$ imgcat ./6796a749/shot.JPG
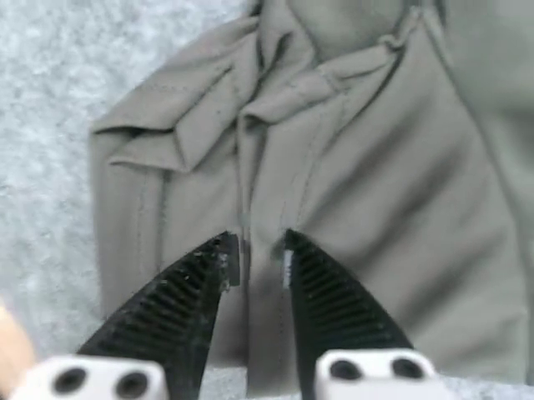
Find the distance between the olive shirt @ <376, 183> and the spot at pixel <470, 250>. ~4.3 cm
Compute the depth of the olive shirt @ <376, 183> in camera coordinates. ~11.6 cm
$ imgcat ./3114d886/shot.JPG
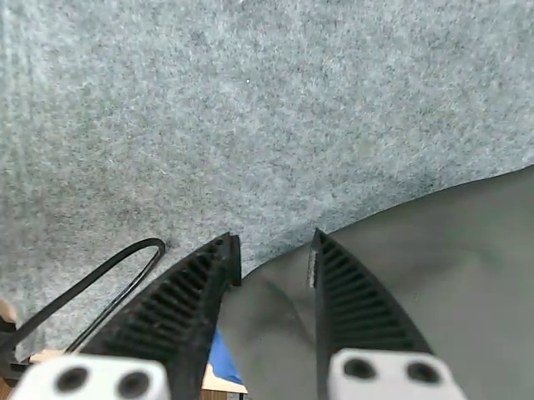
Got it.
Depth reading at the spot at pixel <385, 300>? ~9.8 cm
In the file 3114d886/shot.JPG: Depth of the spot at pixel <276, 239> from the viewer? ~19.8 cm
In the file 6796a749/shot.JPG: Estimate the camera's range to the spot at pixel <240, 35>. ~9.6 cm
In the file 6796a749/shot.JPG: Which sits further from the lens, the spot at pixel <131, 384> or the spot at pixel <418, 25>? The spot at pixel <418, 25>
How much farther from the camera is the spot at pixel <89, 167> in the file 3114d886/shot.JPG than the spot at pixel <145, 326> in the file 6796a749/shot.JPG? 8.6 cm
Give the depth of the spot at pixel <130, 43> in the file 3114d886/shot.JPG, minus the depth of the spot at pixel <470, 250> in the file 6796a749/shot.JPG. 2.6 cm
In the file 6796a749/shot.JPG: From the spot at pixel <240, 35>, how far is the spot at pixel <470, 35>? ~6.0 cm
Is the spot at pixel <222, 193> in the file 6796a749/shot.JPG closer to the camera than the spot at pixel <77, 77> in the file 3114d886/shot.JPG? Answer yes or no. Yes
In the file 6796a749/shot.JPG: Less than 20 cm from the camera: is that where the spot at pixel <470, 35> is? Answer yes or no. Yes
